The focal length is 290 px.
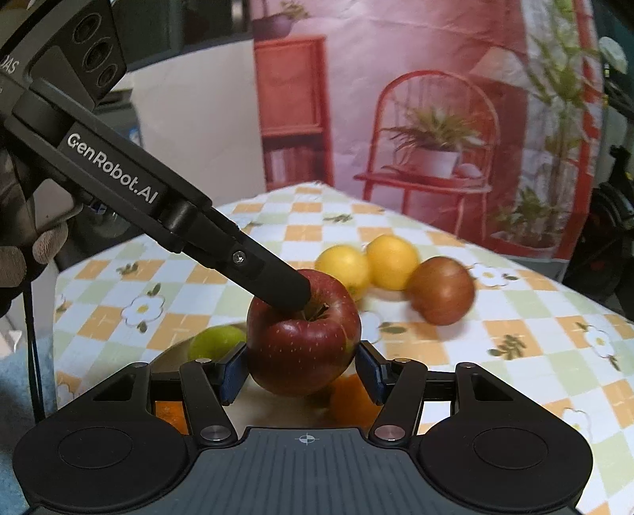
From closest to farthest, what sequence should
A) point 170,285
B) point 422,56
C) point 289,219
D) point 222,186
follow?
point 170,285, point 289,219, point 422,56, point 222,186

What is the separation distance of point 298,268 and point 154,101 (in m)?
1.21

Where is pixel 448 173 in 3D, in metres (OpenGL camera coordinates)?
(0.450, 0.323, -0.802)

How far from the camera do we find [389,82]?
26.70 inches

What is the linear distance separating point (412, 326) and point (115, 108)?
133.6 cm

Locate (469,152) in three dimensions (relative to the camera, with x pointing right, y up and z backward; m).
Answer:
(0.511, 0.384, -0.752)

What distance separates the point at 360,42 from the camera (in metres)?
0.62

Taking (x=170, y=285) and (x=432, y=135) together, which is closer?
(x=170, y=285)

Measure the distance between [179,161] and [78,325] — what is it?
1106 mm

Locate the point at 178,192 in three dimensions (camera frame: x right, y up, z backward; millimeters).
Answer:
(-37, 25, -80)

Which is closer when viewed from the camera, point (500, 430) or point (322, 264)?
point (500, 430)

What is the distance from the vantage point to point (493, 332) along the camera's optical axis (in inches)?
9.78

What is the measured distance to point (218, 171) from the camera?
1186 mm

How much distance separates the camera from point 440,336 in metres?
0.25

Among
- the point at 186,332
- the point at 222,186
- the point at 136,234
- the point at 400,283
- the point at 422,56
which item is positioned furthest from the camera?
the point at 222,186

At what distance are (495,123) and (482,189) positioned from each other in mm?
226

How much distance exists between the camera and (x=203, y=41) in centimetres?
97.7

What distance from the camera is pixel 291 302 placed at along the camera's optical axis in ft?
0.40

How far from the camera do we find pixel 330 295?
142mm

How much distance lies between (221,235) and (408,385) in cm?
8.0

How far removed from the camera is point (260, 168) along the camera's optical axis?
1153 mm

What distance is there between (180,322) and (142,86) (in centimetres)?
128.6

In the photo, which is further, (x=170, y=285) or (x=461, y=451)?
(x=170, y=285)
